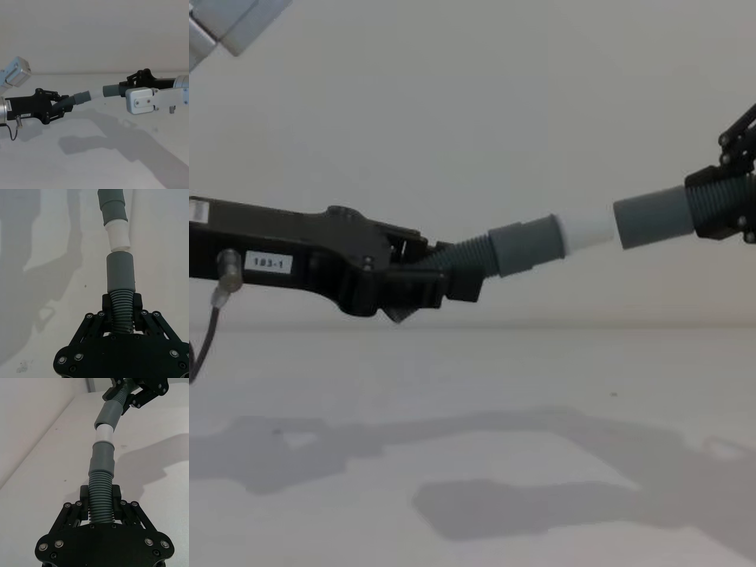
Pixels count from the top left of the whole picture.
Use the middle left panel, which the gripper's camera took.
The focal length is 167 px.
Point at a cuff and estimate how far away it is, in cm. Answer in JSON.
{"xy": [120, 272], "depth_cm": 17.0}
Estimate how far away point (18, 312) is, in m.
0.239
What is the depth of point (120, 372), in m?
0.094
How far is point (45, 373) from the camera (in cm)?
26.7
